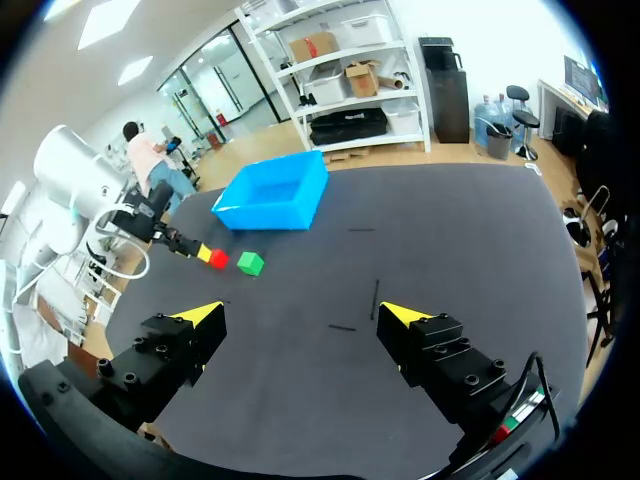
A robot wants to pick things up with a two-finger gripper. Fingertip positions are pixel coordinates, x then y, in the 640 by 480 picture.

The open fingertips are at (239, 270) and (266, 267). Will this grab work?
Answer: Yes

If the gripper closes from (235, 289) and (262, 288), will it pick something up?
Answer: No

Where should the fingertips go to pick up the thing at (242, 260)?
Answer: [[235, 278], [274, 255]]

